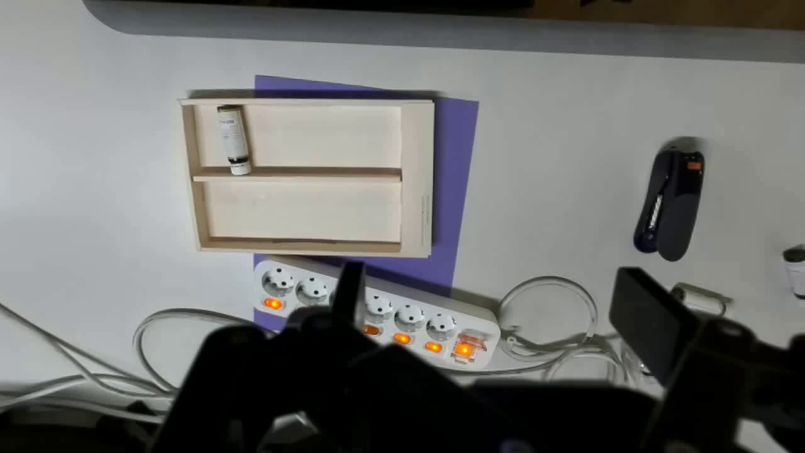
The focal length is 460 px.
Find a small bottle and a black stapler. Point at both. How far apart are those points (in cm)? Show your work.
Small bottle: pixel (233, 135), depth ≈ 50.8 cm
Black stapler: pixel (670, 204), depth ≈ 51.5 cm
Gap in the image plane ≈ 49.1 cm
Depth gap = 51.5 − 50.8 = 0.7 cm
Total distance = √(gap in the image plane² + depth gap²) = √(49.1² + 0.7²) = 49.1 cm
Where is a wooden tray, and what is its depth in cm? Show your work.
Pixel: (417, 189)
Edges: (188, 168), (433, 175)
Apparent span = √((433 − 188)² + (175 − 168)²) = 245 px
True span ≈ 28.2 cm
Distance = focal length × true span / apparent span = 460 × 28.2 / 245 = 52.9 cm
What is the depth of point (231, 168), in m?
0.542
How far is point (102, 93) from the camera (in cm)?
52.0
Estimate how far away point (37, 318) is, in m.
0.615
